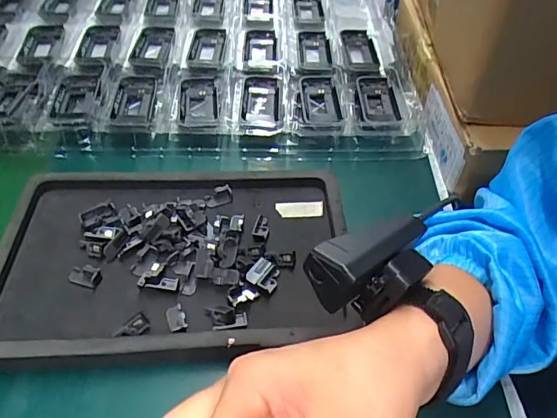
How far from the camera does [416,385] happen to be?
0.612 feet

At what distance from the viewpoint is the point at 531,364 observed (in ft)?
0.893

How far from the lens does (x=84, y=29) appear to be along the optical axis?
500 mm

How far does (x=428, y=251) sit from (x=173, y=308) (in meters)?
0.172

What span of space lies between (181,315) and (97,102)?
259 mm

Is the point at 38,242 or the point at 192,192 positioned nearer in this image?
the point at 38,242

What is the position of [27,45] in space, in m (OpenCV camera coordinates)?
(-0.263, -0.172, 0.491)

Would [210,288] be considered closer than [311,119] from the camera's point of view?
Yes

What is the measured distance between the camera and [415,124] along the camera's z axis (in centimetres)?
44.1

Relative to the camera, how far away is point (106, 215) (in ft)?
1.149

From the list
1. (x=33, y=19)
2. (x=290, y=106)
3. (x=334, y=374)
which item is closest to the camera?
(x=334, y=374)

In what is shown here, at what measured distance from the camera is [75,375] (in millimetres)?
288

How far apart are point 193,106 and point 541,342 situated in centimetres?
35.0

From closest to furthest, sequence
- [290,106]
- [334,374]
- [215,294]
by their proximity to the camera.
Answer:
[334,374], [215,294], [290,106]

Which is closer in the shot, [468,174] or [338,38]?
[468,174]

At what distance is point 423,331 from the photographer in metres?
0.207

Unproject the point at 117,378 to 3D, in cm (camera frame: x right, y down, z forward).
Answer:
(-9.8, 10.4, 28.3)

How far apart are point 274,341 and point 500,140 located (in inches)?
9.58

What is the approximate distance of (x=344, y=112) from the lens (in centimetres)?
45.7

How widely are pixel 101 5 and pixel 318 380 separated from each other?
1.655 feet

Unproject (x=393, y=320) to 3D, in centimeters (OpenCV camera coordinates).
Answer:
(5.6, 5.4, 21.7)

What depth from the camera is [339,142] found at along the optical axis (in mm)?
424

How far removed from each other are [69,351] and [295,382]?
0.164 meters
